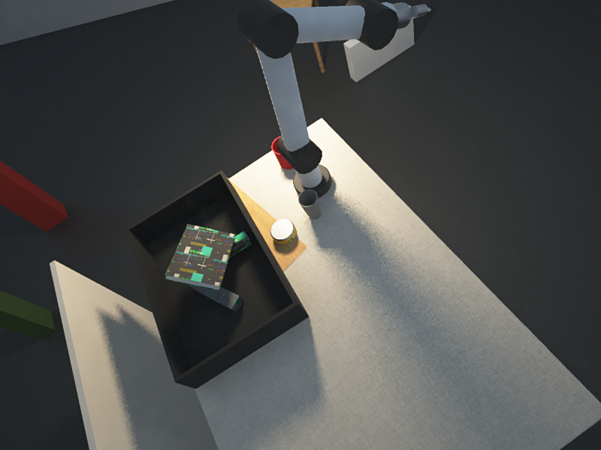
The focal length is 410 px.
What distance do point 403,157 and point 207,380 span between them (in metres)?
1.589

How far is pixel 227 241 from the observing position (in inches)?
52.77

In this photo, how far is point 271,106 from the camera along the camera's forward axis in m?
2.766

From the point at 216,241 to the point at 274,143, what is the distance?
1.431 ft

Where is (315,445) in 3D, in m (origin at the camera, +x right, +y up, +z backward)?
(0.040, -0.572, -1.064)

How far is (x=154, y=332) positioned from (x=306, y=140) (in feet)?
3.870

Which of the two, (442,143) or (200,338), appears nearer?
(200,338)

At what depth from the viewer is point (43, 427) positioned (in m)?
2.064

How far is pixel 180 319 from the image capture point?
4.427 ft

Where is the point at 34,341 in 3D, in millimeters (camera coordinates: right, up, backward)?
(-1521, -667, -2341)

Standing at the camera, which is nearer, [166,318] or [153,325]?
[166,318]

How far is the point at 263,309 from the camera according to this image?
1.288 m

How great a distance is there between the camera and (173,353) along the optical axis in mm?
1196

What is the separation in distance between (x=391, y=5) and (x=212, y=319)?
41.60 inches

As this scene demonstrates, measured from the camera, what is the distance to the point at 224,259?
127.7cm

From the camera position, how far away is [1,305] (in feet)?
6.783

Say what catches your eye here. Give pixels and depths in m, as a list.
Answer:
- cup [309, 199]: 1.384 m
- box [221, 297]: 1.303 m
- book [201, 257]: 1.259 m
- can [283, 231]: 1.372 m

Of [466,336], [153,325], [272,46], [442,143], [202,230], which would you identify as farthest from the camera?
[442,143]
